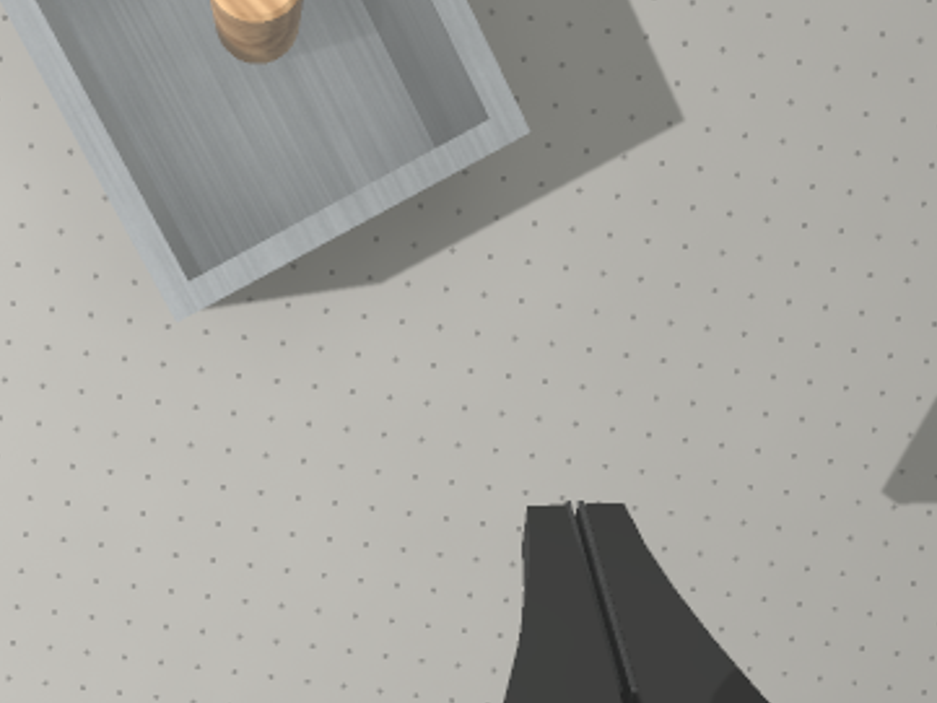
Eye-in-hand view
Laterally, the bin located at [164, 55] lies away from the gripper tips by 67 millimeters to the left.
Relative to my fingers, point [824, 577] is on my right.
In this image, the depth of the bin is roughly 317 millimeters.
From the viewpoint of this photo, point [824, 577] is 347 millimeters away.
